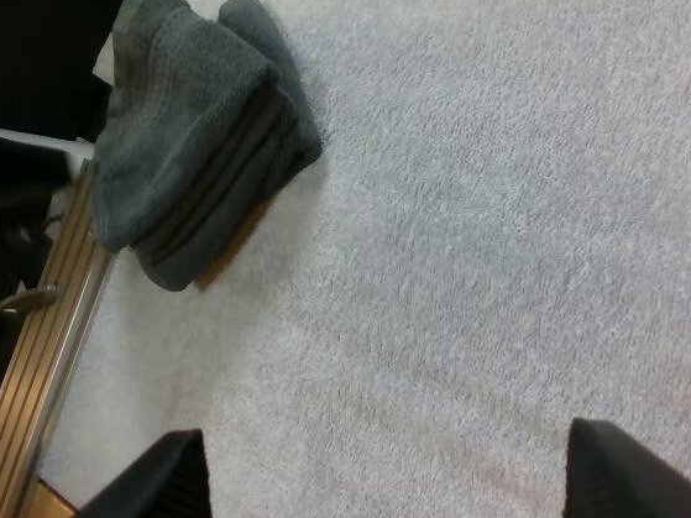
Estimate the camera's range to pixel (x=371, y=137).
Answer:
45.8 cm
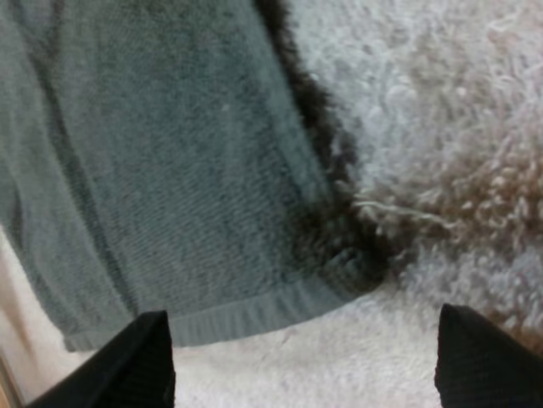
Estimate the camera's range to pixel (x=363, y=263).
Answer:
15.2 cm
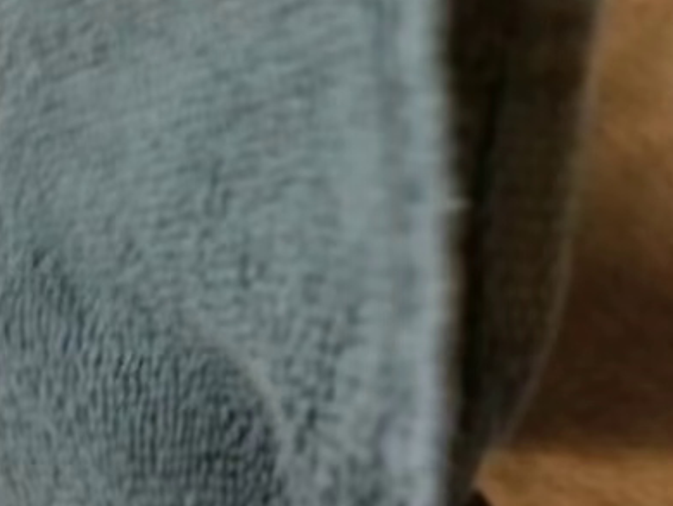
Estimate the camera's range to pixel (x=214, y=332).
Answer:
15.0 cm
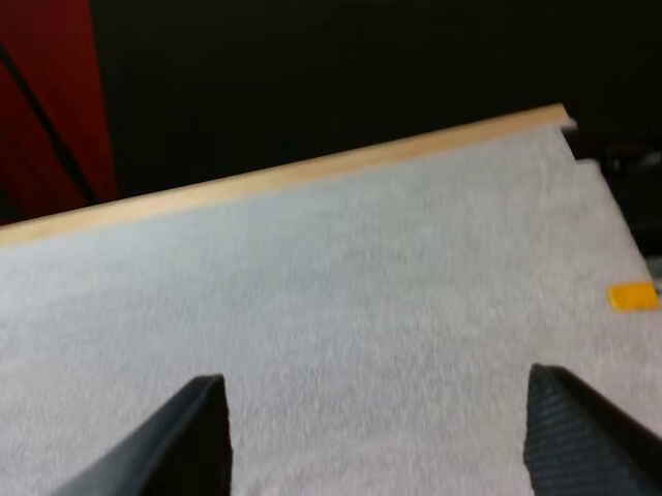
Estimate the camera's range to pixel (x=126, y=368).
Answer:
62.6 cm
